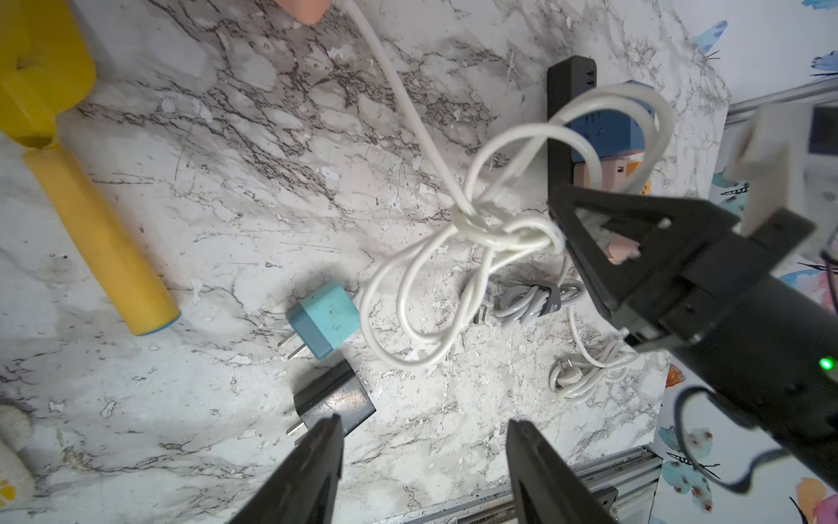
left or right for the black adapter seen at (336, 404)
Left for the black adapter seen at (336, 404).
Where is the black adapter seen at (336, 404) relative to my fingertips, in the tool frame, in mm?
Move the gripper 70 millimeters to the left, 112 millimeters down and 104 millimeters forward.
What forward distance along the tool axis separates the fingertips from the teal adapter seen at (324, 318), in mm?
Close to 123 millimeters.
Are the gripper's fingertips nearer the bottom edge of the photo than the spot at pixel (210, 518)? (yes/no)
No.
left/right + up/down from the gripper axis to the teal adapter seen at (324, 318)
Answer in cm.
To line the gripper up with the teal adapter seen at (324, 318) in its own frame, it should move 7.5 centimeters to the left and 4.8 centimeters down.
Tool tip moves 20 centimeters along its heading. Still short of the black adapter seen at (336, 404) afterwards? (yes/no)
No.
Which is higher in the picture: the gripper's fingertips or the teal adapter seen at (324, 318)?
The teal adapter seen at (324, 318) is higher in the picture.
